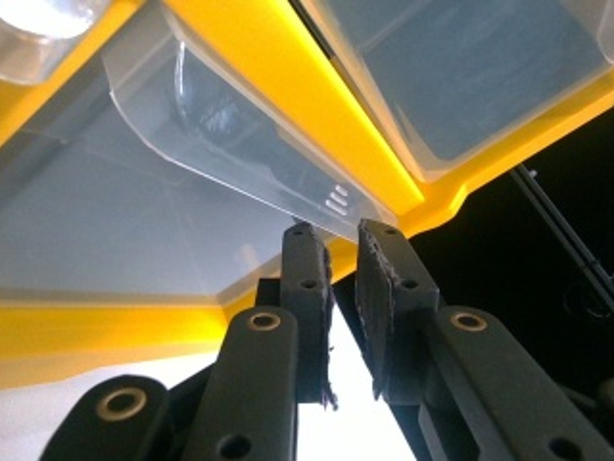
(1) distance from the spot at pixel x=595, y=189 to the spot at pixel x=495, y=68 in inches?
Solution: 43.3in
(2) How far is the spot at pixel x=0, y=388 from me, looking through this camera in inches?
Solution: 4.5in
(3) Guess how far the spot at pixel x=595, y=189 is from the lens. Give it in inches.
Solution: 39.2in
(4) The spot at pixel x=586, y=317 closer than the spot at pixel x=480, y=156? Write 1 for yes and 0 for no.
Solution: 0
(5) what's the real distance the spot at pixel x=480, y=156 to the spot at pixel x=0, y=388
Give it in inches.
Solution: 6.4in
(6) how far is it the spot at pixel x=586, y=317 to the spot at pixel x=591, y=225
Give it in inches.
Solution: 8.5in
